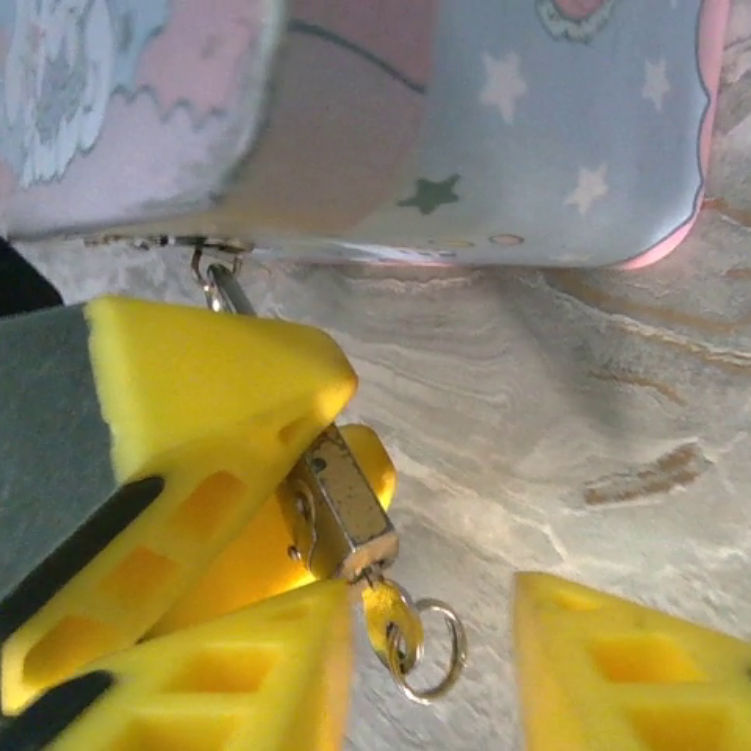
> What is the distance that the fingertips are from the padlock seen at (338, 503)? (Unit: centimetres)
2.2
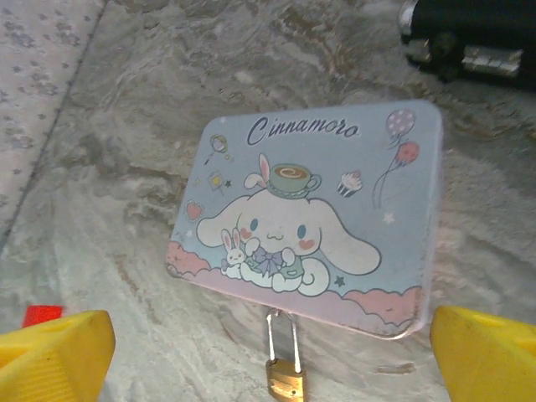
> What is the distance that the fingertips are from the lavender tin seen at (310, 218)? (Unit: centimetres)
10.6
